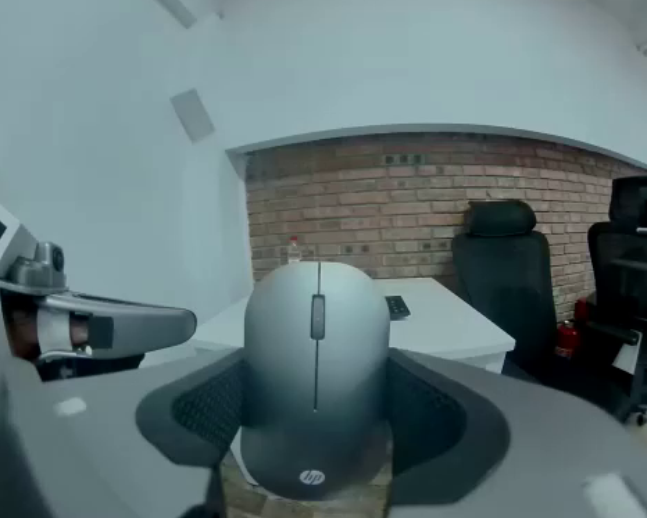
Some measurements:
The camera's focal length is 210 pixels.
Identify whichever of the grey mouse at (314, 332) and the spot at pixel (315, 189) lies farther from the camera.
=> The more distant is the spot at pixel (315, 189).
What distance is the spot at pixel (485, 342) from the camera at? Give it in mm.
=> Approximately 380 millimeters.
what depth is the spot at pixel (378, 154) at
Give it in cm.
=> About 90 centimeters.
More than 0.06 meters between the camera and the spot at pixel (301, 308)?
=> Yes
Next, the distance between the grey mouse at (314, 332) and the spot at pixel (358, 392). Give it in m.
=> It's about 0.03 meters.
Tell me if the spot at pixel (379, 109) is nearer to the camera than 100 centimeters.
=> Yes
